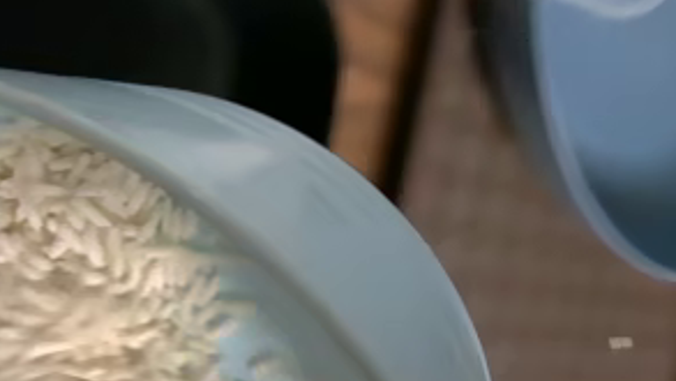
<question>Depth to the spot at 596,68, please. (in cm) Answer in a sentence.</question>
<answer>The camera is separated from the spot at 596,68 by 27.6 cm.</answer>
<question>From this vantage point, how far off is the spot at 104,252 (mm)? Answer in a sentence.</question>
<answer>The spot at 104,252 is at a depth of 126 mm.</answer>
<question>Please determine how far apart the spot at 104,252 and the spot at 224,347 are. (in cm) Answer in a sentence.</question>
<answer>The real-world distance between the spot at 104,252 and the spot at 224,347 is approximately 2.4 cm.</answer>
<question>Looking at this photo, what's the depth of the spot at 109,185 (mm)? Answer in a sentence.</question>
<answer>The estimated depth of the spot at 109,185 from the camera is 123 mm.</answer>
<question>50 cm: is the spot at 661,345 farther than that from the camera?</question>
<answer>nope</answer>
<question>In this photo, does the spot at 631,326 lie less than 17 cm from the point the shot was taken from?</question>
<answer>nope</answer>
